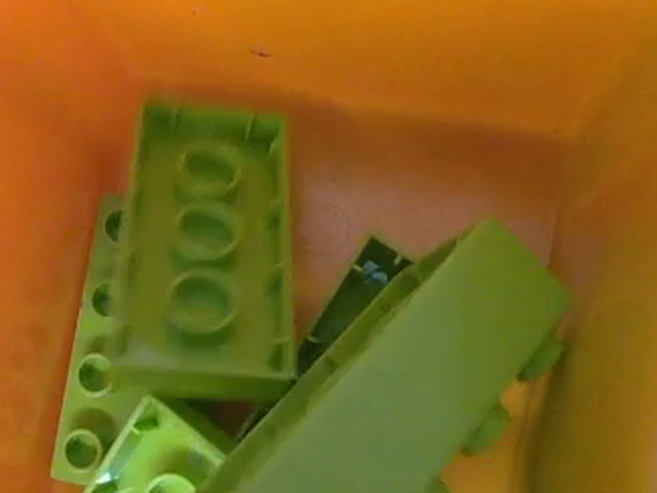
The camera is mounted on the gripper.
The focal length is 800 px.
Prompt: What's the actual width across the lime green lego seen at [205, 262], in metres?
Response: Approximately 0.032m

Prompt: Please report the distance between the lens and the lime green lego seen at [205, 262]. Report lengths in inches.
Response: Approximately 5.9in

